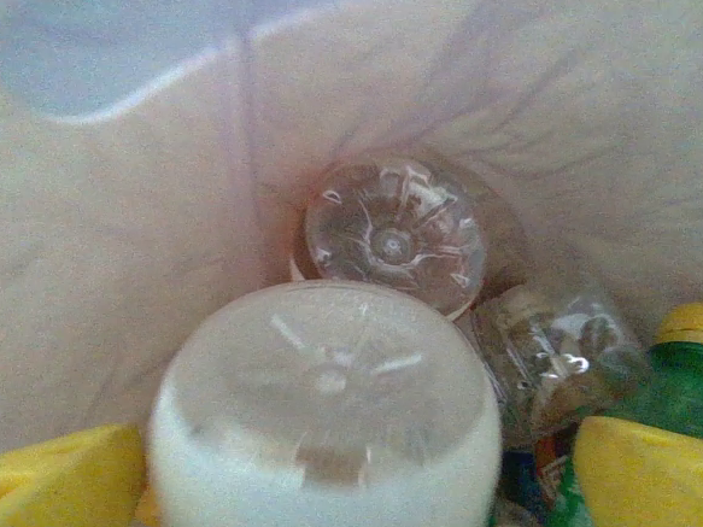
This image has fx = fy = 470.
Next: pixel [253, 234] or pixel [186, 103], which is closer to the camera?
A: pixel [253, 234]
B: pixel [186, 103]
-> B
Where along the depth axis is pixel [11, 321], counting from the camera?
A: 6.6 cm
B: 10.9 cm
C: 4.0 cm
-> B
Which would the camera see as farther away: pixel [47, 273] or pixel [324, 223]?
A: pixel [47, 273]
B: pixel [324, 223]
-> B
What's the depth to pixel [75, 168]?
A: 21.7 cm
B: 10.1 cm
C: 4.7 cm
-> B
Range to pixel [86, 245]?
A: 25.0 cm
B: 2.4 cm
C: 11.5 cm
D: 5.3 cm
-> C
